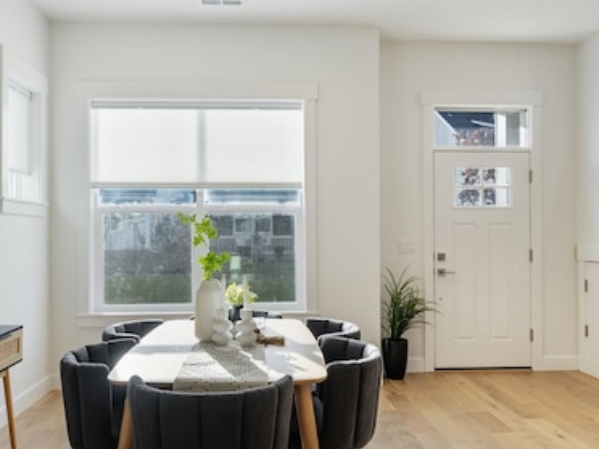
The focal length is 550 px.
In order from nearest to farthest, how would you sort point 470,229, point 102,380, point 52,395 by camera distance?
point 102,380 < point 52,395 < point 470,229

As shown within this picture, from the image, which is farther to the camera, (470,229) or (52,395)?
(470,229)

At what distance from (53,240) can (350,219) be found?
8.10ft

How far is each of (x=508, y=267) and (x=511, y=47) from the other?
6.74 ft

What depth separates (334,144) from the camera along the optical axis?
15.3ft

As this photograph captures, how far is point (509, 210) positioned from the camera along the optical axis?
17.0ft

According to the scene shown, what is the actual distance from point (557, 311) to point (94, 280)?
13.8 ft

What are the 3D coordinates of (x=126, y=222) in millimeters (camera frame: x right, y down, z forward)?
(-1474, -11, 4628)

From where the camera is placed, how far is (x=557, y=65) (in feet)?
17.3

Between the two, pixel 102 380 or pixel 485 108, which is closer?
pixel 102 380

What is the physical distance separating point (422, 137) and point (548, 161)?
1.21m

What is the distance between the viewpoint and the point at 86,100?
4.55m

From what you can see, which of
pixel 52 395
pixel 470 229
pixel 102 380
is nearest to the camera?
pixel 102 380

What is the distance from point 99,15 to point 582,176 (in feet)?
14.6

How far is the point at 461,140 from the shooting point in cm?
527

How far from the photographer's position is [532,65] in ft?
17.2

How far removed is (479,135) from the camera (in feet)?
17.3

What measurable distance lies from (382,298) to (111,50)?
3173mm

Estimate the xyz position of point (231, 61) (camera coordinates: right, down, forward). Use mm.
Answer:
(-579, -1360, 4637)

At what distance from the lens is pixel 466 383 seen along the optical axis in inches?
184

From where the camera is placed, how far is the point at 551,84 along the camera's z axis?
5277mm

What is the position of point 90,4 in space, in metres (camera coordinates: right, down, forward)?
(-1.59, -1.68, 4.19)

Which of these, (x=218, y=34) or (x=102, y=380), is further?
(x=218, y=34)
